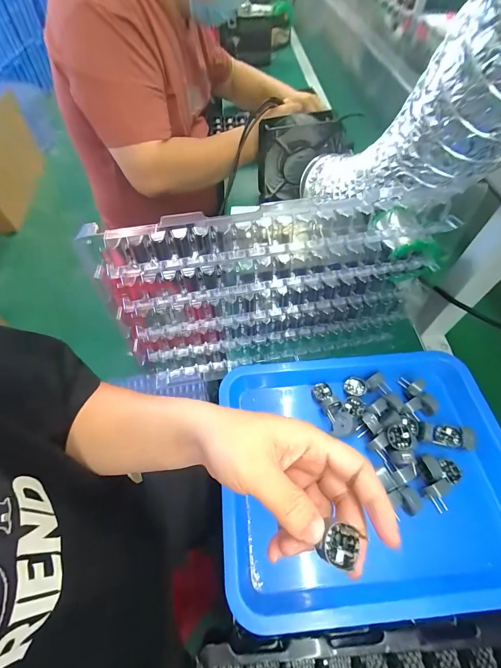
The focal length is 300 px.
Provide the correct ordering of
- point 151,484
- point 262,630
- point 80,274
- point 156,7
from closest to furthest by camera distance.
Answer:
point 262,630
point 151,484
point 156,7
point 80,274

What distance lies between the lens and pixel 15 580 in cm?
19.1

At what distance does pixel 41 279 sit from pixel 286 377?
6.191 feet

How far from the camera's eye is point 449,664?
0.896 feet

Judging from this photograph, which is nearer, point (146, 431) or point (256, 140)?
point (146, 431)

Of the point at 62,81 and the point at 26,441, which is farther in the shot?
the point at 62,81

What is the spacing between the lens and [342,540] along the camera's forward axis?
0.186 metres

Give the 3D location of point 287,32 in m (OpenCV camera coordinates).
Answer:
(0.140, -1.146, 1.138)

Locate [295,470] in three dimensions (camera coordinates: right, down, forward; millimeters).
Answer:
(35, 107, 234)

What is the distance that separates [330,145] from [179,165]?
30.1cm

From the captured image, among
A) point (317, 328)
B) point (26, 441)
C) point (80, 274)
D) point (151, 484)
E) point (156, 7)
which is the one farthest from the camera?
point (80, 274)

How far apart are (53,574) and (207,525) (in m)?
0.255

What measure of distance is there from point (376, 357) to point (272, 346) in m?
0.144

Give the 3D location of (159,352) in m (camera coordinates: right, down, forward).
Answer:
(-0.118, 0.024, 0.388)

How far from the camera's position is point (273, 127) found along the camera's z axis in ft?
1.791

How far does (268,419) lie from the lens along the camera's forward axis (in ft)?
0.767

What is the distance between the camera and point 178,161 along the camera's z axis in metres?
0.574

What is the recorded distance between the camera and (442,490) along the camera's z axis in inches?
13.06

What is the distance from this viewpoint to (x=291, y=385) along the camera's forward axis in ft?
1.370

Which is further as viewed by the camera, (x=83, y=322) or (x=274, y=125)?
(x=83, y=322)

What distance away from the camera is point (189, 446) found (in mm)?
257

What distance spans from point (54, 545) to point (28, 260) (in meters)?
1.987

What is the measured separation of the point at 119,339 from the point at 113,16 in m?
1.671
